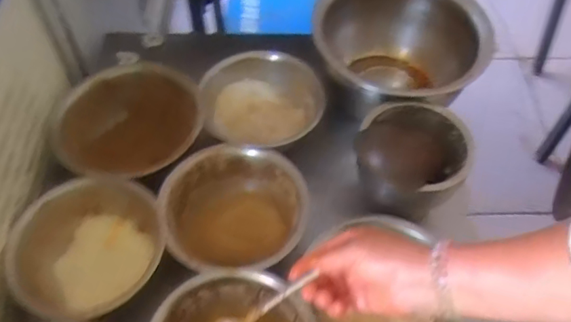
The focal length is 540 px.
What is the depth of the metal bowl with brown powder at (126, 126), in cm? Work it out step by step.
Edge pixels: (51, 124), (202, 124)
Actual span ≈ 23.1 cm
Apparent span = 202 - 51 = 151 px
Distance = focal length × actual span / apparent span = 540 × 23.1 / 151 = 82.6 cm
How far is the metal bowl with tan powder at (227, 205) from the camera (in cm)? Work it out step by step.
Edge pixels: (158, 204), (309, 204)
Actual span ≈ 20.4 cm
Apparent span = 309 - 158 = 151 px
Distance = focal length × actual span / apparent span = 540 × 20.4 / 151 = 73.0 cm
